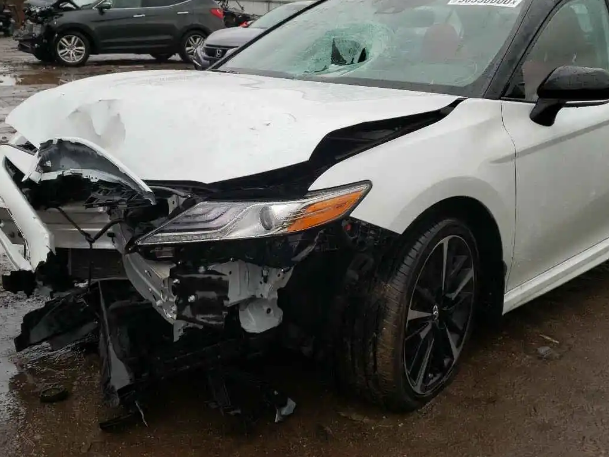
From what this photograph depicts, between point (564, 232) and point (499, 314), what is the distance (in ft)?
1.92

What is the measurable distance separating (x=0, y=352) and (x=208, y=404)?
1.17 meters

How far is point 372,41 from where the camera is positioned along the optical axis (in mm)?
3647

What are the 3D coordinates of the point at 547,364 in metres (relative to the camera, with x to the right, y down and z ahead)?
(1.11, 0.62, 3.45)

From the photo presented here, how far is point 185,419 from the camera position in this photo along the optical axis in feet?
9.45

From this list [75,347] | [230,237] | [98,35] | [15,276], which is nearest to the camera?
[230,237]

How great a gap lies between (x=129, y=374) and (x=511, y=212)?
1672mm

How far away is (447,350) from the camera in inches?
122

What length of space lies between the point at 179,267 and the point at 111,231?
1.45 ft

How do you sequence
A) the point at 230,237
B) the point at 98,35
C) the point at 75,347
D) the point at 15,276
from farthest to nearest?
the point at 98,35 > the point at 75,347 > the point at 15,276 > the point at 230,237

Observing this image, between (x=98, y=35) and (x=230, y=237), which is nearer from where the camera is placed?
(x=230, y=237)

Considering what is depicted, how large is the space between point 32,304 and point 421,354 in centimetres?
213

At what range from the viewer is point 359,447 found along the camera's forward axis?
9.02 feet

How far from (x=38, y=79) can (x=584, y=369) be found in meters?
12.5

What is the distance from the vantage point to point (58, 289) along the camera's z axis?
9.09ft

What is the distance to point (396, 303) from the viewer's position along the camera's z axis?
2.68m

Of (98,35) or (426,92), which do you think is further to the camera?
(98,35)

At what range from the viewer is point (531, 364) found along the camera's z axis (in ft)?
11.3

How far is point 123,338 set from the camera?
8.97 ft

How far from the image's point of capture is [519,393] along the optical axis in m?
3.19

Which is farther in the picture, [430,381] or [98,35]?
[98,35]

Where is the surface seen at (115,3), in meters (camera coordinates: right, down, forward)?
(-4.24, -5.06, 16.35)

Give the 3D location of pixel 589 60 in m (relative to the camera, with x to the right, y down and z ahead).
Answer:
(1.44, -0.85, 3.75)
